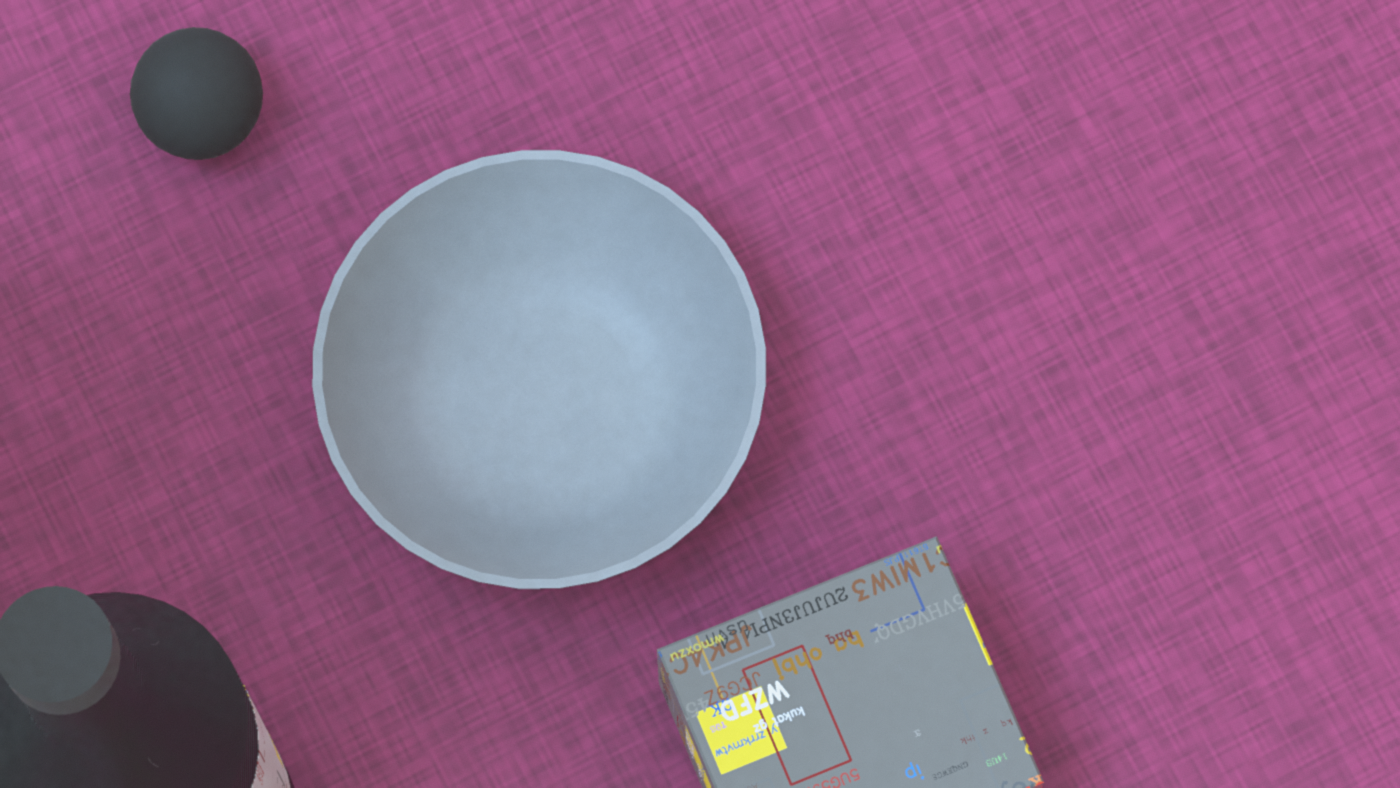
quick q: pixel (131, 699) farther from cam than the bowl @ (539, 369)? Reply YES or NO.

NO

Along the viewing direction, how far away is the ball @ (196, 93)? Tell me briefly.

It's 1.49 m away.

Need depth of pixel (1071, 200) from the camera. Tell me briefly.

It's roughly 1.53 m from the lens.

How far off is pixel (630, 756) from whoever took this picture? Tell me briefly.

Roughly 1.48 m.

